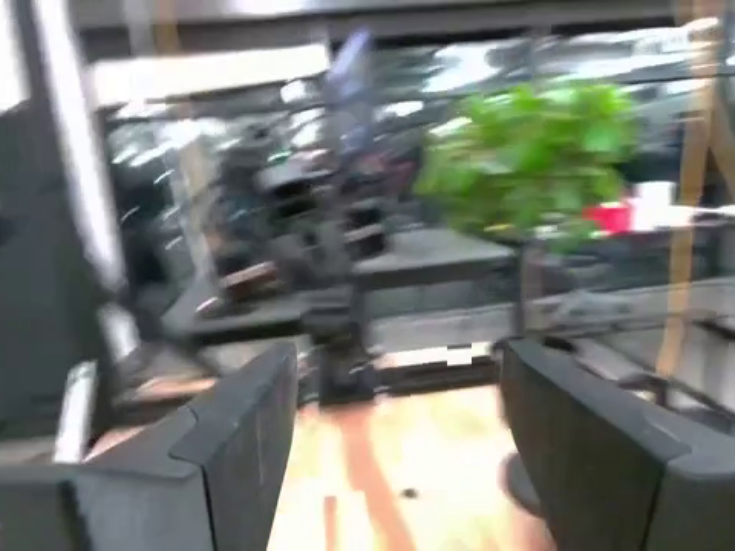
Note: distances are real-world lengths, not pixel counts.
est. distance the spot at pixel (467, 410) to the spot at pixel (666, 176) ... 381.1 cm
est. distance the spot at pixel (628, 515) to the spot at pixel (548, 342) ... 65.6 cm
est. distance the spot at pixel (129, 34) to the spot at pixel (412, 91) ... 196.6 cm
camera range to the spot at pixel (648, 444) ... 6.4 cm
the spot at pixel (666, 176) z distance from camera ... 374.4 cm
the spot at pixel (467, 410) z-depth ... 70.5 cm
